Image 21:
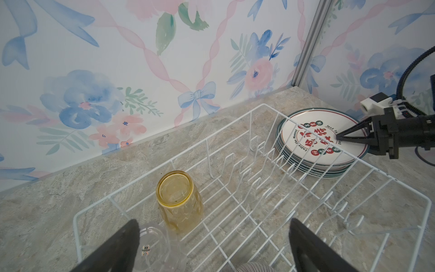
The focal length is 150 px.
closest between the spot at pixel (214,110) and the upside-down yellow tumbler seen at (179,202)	The upside-down yellow tumbler seen at (179,202).
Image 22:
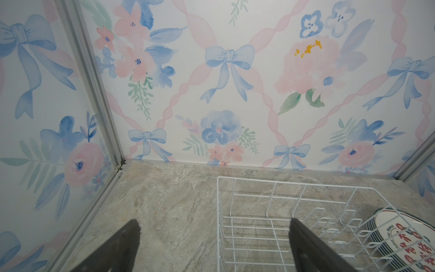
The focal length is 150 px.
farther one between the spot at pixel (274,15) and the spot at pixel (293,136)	The spot at pixel (293,136).
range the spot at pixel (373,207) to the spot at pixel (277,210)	348 mm.
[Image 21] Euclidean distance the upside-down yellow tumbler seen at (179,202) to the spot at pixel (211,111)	410 mm.
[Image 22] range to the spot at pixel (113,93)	494 mm.
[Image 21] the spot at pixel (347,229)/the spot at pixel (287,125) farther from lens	The spot at pixel (287,125).
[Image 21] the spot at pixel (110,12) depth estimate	308 mm.
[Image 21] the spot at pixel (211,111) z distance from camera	596 mm.
